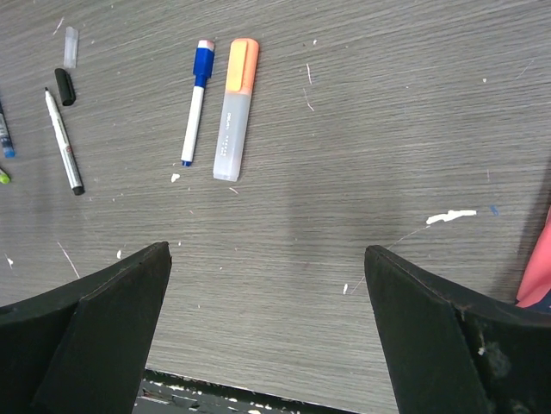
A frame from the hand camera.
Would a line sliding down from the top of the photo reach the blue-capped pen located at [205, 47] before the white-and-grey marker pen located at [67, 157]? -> yes
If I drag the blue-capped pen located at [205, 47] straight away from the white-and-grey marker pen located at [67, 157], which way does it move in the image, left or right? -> right
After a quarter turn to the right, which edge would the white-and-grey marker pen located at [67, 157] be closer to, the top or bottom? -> top
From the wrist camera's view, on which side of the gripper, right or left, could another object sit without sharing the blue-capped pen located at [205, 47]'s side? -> right
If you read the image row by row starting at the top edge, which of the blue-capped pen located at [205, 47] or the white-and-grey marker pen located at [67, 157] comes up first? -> the blue-capped pen
